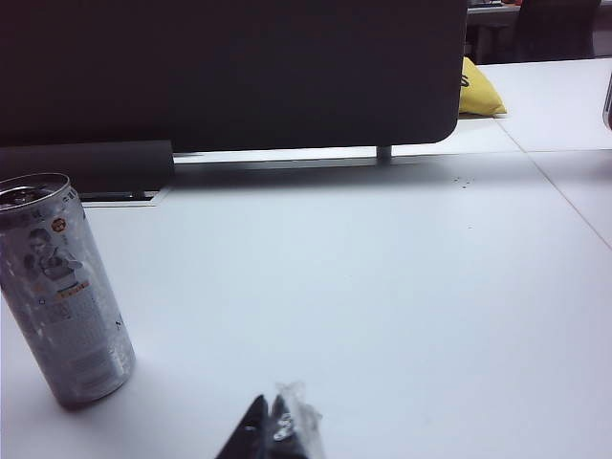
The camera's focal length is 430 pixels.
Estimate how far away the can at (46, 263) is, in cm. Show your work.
Real size ≈ 15.2 cm
Endpoints: (16, 178), (96, 401)
Apparent size = √((96 - 16)² + (401 - 178)²) = 237 px
Distance = focal length · real size / apparent size = 430 · 15.2 / 237 = 27.6 cm
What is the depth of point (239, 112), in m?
0.61
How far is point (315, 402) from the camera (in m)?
0.28
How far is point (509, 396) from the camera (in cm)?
27.3
